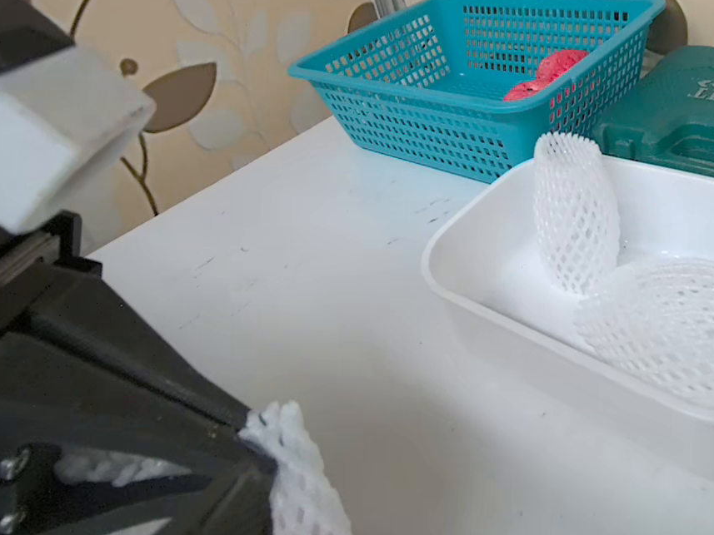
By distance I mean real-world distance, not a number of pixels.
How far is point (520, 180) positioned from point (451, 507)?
21.9cm

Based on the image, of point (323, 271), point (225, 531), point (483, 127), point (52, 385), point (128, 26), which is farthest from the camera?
point (128, 26)

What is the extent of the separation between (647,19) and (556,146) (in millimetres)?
210

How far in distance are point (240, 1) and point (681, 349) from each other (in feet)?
2.244

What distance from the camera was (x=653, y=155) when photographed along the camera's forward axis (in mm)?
401

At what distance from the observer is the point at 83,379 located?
203 mm

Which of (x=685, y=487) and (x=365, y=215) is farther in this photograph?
(x=365, y=215)

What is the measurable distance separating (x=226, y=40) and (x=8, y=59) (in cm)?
66.5

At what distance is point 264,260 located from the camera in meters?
0.574

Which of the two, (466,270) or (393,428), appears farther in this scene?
(466,270)

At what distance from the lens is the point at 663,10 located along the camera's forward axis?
0.514m

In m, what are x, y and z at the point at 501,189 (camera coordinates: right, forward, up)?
(0.108, 0.409, 0.054)

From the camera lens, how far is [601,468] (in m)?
0.287

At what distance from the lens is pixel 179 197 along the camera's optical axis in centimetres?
80.7

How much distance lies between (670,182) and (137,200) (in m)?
0.642

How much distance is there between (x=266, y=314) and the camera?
1.667ft

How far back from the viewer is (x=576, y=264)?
379 mm

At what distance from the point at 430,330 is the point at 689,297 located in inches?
7.17

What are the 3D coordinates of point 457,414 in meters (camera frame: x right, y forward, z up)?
(0.064, 0.352, -0.083)

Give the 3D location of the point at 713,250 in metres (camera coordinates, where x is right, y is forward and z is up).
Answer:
(0.230, 0.320, 0.006)

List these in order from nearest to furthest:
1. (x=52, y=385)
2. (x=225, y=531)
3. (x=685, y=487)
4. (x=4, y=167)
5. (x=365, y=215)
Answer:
(x=225, y=531)
(x=4, y=167)
(x=52, y=385)
(x=685, y=487)
(x=365, y=215)

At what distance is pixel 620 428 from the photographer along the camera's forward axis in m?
0.286

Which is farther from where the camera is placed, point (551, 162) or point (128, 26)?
point (128, 26)
